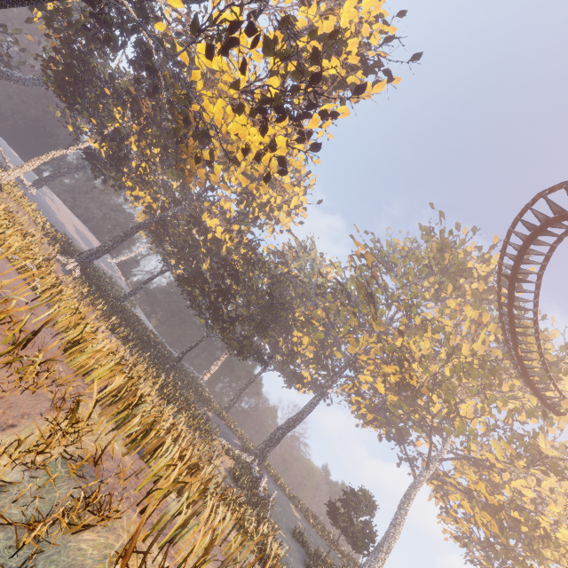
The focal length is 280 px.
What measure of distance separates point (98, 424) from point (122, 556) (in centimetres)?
315

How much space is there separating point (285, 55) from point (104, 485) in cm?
1879

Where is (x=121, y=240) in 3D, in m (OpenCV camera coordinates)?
(-20.79, -5.49, 36.25)

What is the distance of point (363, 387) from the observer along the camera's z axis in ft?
98.4

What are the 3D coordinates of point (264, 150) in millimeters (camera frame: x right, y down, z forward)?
(-1150, -8047, 17109)

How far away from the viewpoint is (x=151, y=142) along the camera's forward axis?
36812mm

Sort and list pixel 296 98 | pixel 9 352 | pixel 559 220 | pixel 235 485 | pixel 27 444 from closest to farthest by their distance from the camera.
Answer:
pixel 27 444 → pixel 9 352 → pixel 559 220 → pixel 296 98 → pixel 235 485

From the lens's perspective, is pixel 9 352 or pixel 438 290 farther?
pixel 438 290

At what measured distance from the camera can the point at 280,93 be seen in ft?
57.8

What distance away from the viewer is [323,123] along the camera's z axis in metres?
15.8

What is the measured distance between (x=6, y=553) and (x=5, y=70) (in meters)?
53.2

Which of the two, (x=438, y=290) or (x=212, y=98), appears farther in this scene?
(x=438, y=290)

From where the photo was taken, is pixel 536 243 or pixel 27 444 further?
pixel 536 243

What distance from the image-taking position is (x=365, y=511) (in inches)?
1002

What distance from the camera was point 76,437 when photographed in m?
5.91

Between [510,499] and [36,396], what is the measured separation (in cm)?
3528

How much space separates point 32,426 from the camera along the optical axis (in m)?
5.76

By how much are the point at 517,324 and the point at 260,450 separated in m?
26.7

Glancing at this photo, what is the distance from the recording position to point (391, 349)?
2753cm

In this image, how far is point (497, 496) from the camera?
25.8 meters

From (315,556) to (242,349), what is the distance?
17716mm

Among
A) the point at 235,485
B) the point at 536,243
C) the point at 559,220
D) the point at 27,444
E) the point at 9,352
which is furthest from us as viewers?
the point at 235,485

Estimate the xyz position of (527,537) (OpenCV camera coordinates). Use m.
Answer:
(21.35, 22.21, 24.89)
